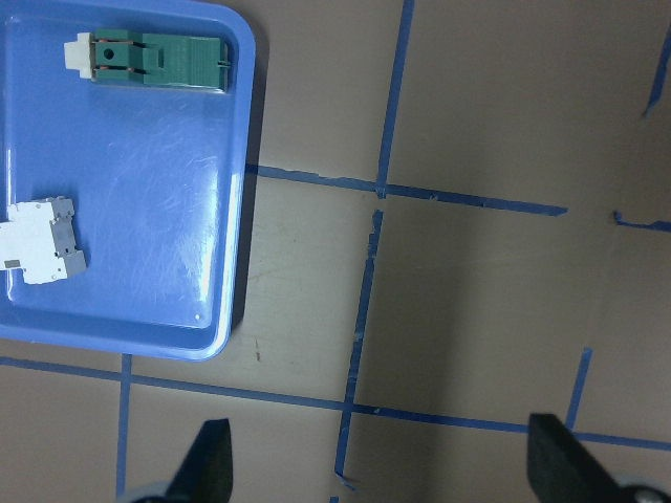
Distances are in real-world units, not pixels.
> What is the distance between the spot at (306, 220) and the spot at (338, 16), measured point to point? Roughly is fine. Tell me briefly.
About 19 centimetres apart.
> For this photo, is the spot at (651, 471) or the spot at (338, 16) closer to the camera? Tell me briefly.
The spot at (338, 16), I think.
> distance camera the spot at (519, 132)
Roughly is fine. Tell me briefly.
47 centimetres, roughly.
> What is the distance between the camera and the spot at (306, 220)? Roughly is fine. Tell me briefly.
About 49 centimetres.
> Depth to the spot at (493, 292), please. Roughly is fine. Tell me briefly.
That's 50 centimetres.
